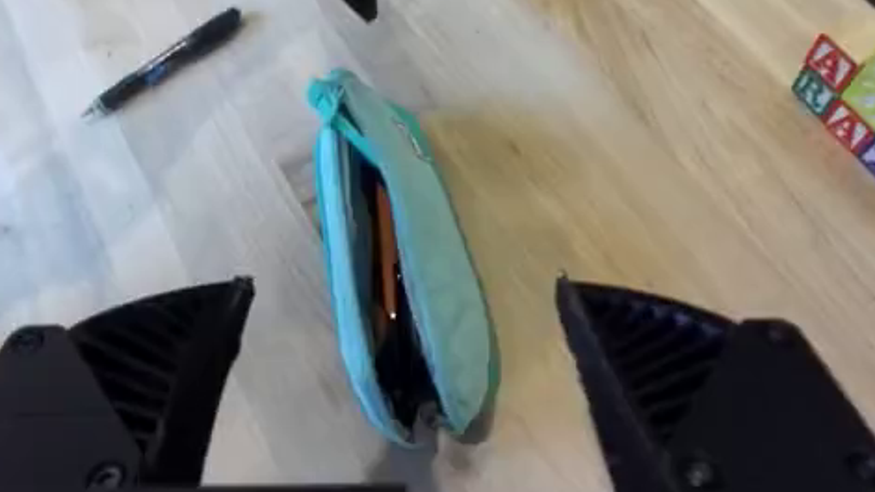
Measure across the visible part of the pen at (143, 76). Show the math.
True size ≈ 14.7 cm
Opposite edges: (82, 115), (239, 17)
Apparent size = sqrt((239 - 82)^2 + (115 - 17)^2) = 185 px
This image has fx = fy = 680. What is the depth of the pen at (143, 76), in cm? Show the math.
Distance from the camera = focal length * true size / apparent size = 680 * 14.7 / 185 = 54.0 cm
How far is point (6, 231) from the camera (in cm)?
50.7
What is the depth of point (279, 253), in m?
0.464
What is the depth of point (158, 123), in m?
0.522
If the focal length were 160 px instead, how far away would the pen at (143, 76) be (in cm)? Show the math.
Distance from the camera = focal length * true size / apparent size = 160 * 14.7 / 185 = 12.7 cm
